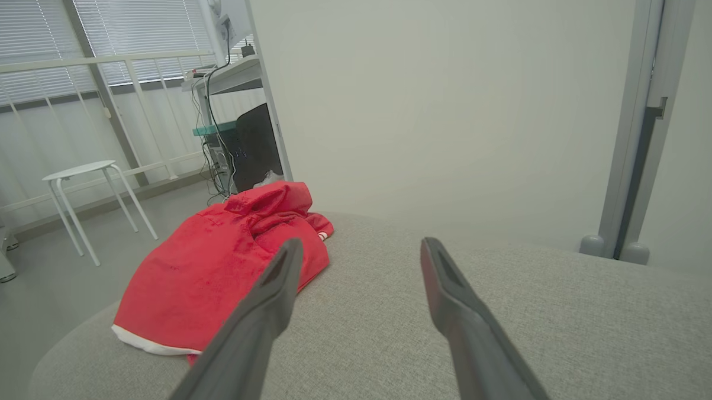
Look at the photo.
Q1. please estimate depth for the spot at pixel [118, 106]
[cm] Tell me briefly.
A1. Depth: 231cm.

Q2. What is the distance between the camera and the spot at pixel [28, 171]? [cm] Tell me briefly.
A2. About 203cm from the camera.

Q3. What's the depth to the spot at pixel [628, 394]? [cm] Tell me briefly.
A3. 17cm from the camera.

